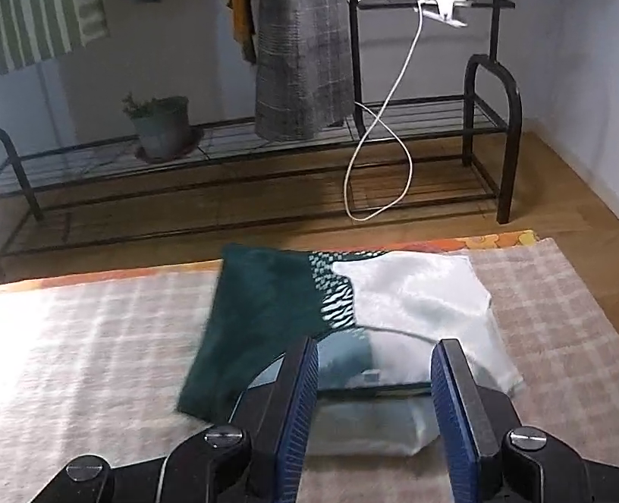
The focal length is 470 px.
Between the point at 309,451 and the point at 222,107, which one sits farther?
the point at 222,107

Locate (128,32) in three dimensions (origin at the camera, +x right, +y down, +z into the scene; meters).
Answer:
(-0.588, -0.670, 1.273)

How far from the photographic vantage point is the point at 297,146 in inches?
42.06

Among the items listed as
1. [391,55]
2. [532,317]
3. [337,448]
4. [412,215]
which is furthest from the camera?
[391,55]

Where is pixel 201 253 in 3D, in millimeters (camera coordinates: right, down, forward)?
(-275, 6, 1166)

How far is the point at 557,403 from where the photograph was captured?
1.270 ft

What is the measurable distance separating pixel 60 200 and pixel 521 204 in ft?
4.794

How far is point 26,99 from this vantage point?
4.478 feet

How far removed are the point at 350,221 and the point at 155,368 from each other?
0.798 meters

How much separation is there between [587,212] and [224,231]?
999 mm

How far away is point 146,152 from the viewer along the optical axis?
1.099m

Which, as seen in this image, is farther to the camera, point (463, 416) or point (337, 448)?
point (337, 448)

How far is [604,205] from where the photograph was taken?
3.750ft

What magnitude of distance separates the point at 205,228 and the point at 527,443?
1193 mm

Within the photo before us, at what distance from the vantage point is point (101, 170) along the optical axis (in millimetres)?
1116

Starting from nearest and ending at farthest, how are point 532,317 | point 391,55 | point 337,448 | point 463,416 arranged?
point 463,416
point 337,448
point 532,317
point 391,55

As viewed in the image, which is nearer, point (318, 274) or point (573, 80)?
point (318, 274)

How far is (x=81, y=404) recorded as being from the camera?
0.446m

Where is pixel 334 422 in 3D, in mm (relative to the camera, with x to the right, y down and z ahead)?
(19, 149, 388)

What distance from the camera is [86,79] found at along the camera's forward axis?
1355 mm

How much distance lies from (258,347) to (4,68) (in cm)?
102.5

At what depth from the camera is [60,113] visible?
1.417 metres

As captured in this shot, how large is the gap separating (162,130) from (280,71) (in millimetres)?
396
